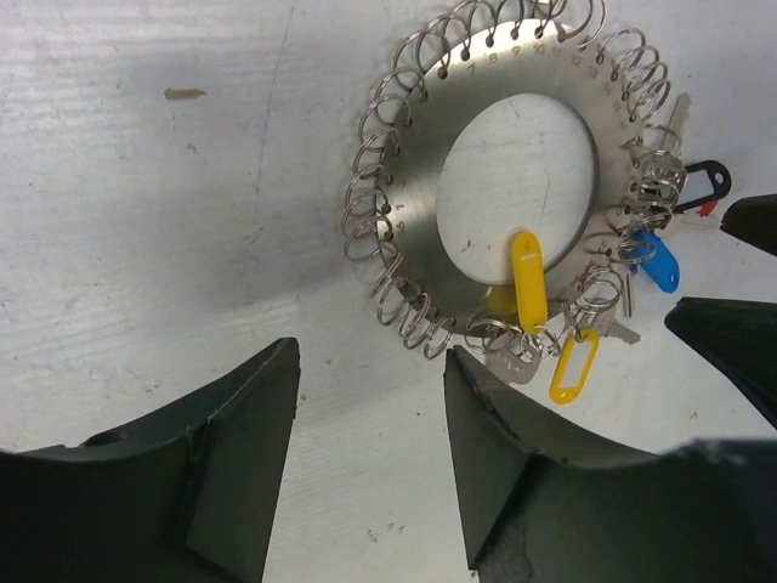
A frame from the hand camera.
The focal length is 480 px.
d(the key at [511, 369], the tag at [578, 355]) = 4.9 cm.
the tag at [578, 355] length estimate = 4.8 cm.
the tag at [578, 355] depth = 27.0 cm.
